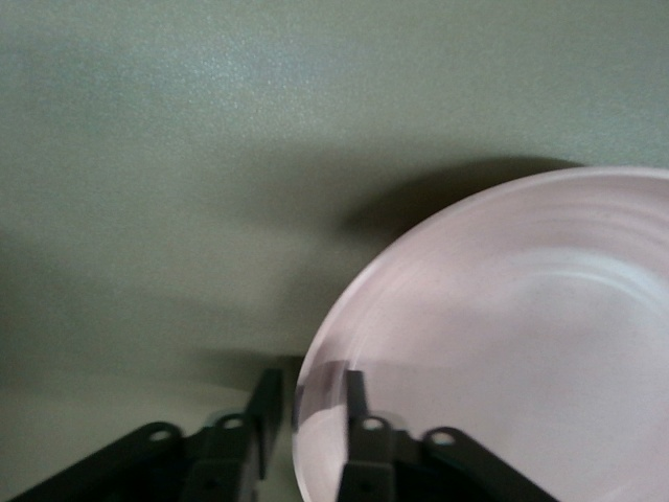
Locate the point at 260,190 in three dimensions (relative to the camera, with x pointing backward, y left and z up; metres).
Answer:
(-0.149, 0.028, 0.024)

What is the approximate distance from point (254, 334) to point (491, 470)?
0.100m

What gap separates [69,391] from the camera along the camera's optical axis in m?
0.175

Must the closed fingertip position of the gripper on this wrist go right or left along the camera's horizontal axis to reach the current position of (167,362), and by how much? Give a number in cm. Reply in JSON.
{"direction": "left", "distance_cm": 6.1}

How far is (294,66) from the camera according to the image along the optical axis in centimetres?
13.7

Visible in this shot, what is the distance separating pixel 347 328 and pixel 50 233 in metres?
0.120

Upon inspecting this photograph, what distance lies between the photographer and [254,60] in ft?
0.449

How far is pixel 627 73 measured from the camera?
0.135 m

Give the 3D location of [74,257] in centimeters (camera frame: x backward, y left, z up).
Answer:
(-15.8, 10.3, -0.1)

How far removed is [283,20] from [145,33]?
0.047 meters

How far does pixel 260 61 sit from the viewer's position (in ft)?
0.449

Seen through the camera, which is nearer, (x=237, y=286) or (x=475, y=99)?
(x=475, y=99)

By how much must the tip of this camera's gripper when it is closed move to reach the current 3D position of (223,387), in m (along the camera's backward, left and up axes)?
(-0.008, 0.039, 0.006)

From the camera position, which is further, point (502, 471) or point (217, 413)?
point (217, 413)

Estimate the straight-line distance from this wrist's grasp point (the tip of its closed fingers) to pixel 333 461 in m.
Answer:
0.025

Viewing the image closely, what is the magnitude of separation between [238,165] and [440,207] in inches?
2.96

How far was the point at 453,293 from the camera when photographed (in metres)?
0.155

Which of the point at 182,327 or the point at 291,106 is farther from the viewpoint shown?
the point at 182,327

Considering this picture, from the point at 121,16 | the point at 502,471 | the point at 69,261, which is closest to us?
the point at 502,471

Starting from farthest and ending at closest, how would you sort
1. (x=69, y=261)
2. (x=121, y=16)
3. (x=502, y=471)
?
(x=69, y=261) → (x=121, y=16) → (x=502, y=471)

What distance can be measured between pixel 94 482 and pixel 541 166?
0.532 feet

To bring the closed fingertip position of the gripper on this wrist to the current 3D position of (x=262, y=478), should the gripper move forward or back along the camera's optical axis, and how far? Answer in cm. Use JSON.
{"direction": "back", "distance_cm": 3.2}

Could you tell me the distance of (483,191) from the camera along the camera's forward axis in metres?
0.133

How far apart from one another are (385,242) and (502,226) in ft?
0.138

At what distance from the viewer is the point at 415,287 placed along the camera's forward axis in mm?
153

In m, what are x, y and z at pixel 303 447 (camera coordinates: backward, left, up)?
(-0.153, 0.013, -0.073)

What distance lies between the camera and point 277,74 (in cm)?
13.8
